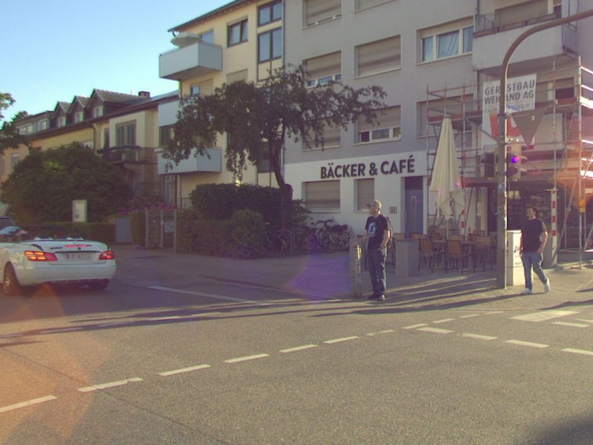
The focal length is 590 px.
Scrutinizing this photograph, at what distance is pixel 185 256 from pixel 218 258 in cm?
160

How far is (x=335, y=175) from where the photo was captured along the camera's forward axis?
2616cm

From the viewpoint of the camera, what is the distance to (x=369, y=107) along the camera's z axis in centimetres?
2035

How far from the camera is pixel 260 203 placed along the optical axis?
23252mm

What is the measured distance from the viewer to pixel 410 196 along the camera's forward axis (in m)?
23.3

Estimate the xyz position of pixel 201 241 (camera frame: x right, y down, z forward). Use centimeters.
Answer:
(-316, 62, 2106)

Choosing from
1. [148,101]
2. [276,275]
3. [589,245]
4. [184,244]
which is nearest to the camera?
[276,275]

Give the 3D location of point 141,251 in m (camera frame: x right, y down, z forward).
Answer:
(-5.58, 1.03, 22.98)

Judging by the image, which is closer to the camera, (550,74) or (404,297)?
(404,297)

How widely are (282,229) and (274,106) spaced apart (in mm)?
4361

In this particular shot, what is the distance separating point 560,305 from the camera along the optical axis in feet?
32.6

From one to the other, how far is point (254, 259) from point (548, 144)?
9.70m

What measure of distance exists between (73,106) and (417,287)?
146 feet

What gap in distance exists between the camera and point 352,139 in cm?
2537

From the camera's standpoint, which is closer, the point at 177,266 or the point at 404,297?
the point at 404,297

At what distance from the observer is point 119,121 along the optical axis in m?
41.2

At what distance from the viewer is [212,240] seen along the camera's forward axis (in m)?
20.6

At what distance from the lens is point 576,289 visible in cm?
1191

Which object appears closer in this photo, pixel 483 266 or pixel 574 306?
pixel 574 306

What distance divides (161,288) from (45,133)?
143 feet

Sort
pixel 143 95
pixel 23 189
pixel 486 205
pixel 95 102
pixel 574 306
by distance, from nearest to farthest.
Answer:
1. pixel 574 306
2. pixel 486 205
3. pixel 23 189
4. pixel 95 102
5. pixel 143 95

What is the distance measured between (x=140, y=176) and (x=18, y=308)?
29.9 metres

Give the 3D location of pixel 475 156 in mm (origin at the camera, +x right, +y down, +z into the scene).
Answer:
(6431, -2300, 20545)
